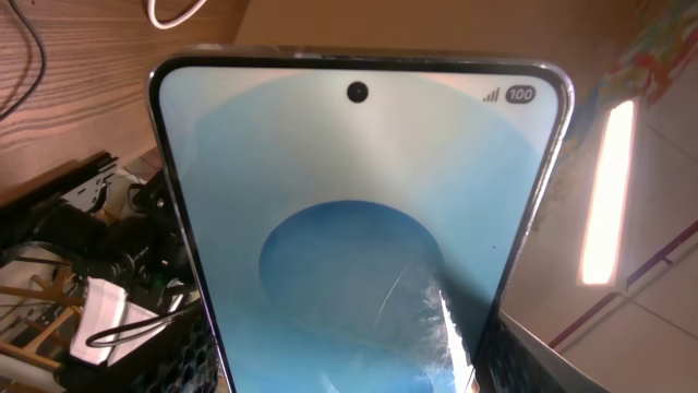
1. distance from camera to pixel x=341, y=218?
around 7 centimeters
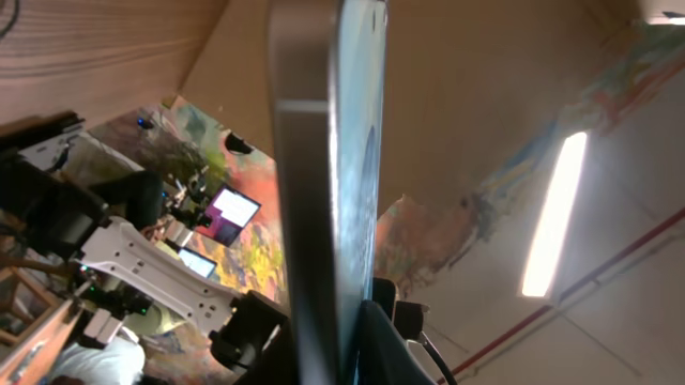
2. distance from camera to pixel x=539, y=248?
around 232 centimeters
